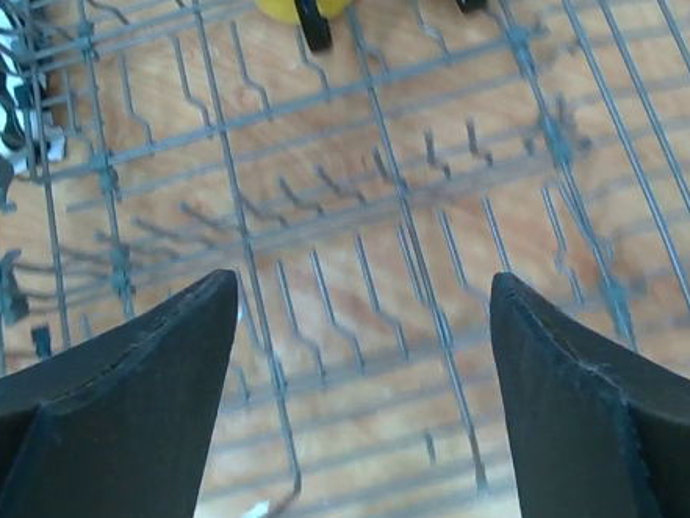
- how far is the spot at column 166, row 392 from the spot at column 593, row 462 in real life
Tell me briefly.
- Close to 6.8 cm.
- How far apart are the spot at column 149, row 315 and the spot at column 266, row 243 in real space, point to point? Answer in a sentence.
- It comes to 32.8 cm.
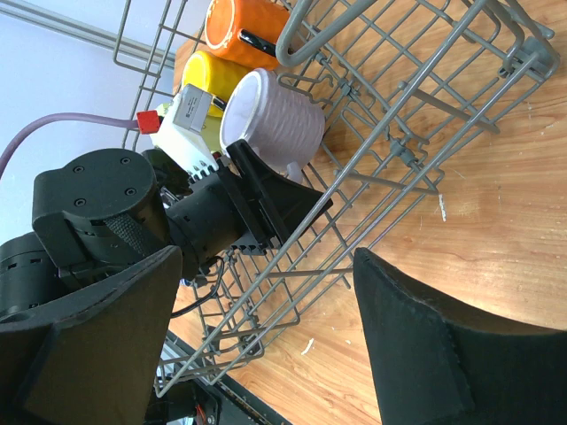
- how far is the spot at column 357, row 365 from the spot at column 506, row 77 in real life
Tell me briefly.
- Close to 31.5 cm.
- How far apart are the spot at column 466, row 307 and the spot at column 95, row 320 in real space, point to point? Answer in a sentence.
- It comes to 8.9 cm.
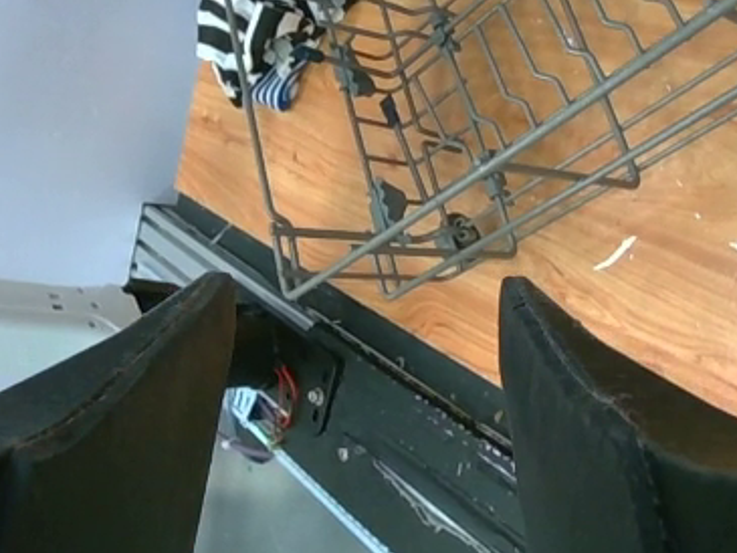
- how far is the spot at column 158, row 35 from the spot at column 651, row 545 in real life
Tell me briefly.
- Close to 88.5 cm.
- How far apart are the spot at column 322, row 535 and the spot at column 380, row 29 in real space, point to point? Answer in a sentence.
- It comes to 41.1 cm.
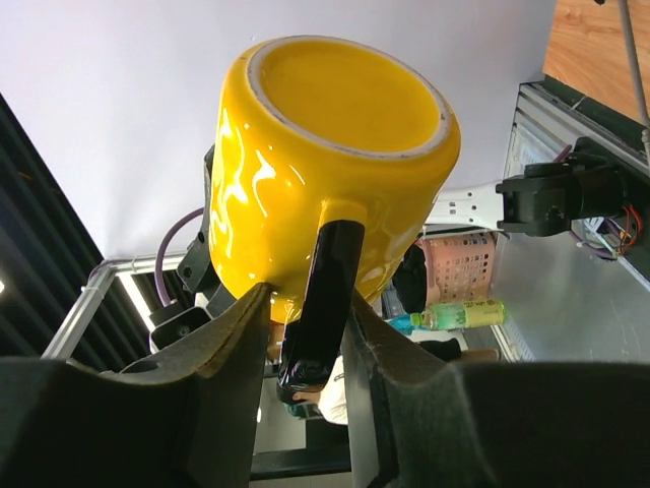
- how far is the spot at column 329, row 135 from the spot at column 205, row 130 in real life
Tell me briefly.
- Close to 69.4 cm.
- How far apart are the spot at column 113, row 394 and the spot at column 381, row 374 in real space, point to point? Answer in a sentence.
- It comes to 4.2 cm.
